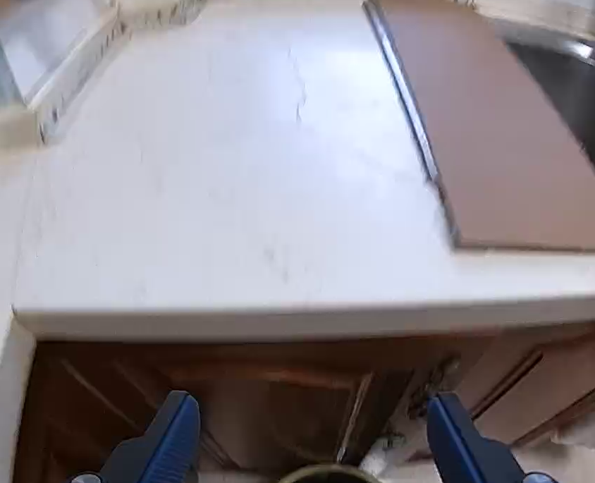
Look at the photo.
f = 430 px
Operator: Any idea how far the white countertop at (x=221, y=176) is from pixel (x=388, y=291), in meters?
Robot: Approx. 0.176 m.
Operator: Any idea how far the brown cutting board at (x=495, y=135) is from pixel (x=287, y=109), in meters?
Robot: Approx. 0.214 m.
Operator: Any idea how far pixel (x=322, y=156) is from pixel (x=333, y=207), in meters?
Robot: Approx. 0.064 m.
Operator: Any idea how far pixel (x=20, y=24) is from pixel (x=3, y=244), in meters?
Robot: Approx. 0.233 m.
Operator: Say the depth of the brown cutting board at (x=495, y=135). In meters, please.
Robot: Approx. 0.406 m.
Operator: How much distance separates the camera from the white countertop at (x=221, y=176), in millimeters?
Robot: Approx. 374 mm.
